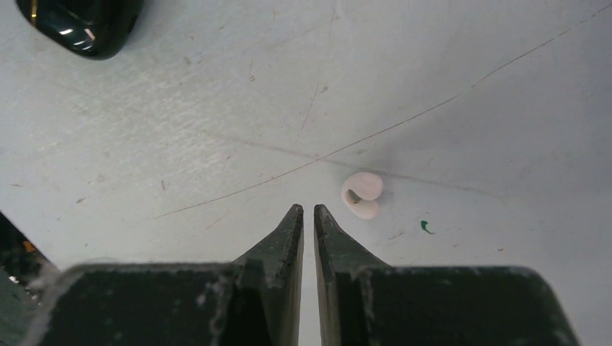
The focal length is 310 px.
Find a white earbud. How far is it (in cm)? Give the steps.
Position in the image: (362, 187)
Endpoints: (340, 191), (377, 197)
Apparent span = √((377 − 340)² + (197 − 191)²) = 37 px
True span ≈ 2.1 cm
Distance from the camera = focal length × true span / apparent span = 310 × 2.1 / 37 = 17.6 cm
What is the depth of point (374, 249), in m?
0.198
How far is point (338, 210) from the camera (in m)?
0.188
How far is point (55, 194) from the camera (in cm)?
19.4
